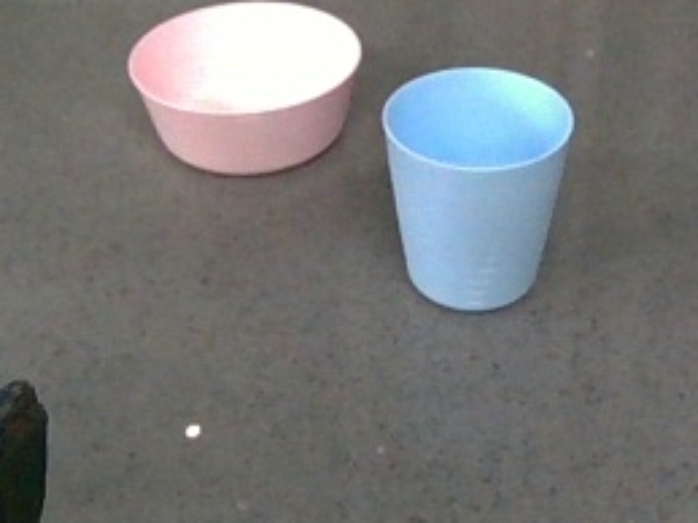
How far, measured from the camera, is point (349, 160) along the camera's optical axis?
555mm

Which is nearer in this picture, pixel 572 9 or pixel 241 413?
pixel 241 413

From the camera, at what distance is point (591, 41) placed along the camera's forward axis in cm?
65.7

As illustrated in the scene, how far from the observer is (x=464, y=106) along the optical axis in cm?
46.2

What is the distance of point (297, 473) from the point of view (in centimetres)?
39.5

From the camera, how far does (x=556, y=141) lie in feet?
1.409

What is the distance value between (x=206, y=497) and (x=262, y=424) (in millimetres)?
38

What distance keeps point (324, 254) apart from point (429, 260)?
6.7cm

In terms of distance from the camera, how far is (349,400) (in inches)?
16.60

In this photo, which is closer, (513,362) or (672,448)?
(672,448)

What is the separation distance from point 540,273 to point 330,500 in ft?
0.500

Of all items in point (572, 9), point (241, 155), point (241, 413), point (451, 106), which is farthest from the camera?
point (572, 9)

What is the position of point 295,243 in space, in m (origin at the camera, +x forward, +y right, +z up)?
(0.502, -0.025, 0.009)

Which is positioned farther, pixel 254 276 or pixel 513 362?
pixel 254 276

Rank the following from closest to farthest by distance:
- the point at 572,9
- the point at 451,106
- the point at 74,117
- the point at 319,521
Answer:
1. the point at 319,521
2. the point at 451,106
3. the point at 74,117
4. the point at 572,9

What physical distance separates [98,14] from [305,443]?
40.4cm

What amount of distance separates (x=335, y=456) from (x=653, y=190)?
0.227 meters

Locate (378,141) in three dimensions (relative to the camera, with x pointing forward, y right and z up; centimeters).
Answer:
(57.0, 1.6, 6.4)

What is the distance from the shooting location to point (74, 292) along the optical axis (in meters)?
0.479

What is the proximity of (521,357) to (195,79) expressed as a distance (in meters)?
0.262

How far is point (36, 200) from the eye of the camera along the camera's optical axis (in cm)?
53.5

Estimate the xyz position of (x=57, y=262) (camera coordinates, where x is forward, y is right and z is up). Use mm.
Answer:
(498, -132, 0)

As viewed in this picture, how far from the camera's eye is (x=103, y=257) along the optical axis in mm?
498
